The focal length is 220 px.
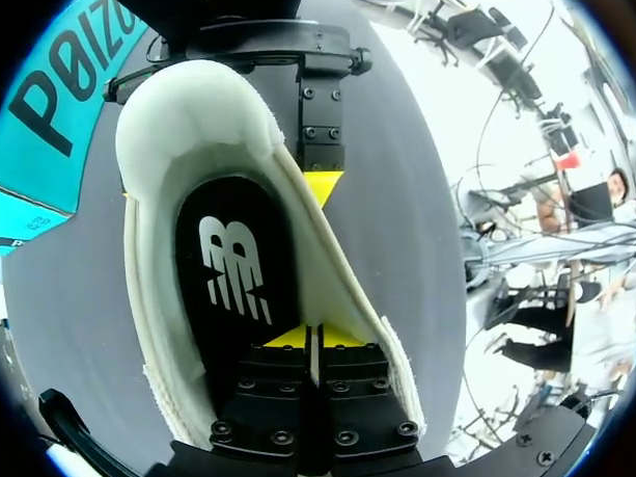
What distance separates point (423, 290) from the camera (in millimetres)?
175

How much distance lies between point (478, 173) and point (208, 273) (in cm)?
118.7

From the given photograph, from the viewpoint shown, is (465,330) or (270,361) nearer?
(270,361)

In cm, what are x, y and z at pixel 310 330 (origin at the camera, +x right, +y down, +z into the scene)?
(-0.4, 4.9, 11.0)

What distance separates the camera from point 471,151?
90.3cm

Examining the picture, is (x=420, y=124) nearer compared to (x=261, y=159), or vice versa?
(x=261, y=159)

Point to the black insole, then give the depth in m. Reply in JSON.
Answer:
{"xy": [234, 267], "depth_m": 0.102}

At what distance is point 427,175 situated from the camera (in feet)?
0.633

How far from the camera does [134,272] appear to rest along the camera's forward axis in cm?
6.2

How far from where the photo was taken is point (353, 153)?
0.569 ft

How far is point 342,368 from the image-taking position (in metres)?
0.074

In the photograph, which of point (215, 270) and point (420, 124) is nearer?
point (215, 270)

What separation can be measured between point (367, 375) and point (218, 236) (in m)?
0.092

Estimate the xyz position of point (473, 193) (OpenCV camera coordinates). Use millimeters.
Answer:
(674, -195, 762)

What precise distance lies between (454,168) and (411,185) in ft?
3.009

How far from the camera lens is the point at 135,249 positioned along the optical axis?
0.211 feet

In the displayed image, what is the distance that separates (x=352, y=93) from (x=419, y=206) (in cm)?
13.1

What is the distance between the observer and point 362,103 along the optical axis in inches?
7.31
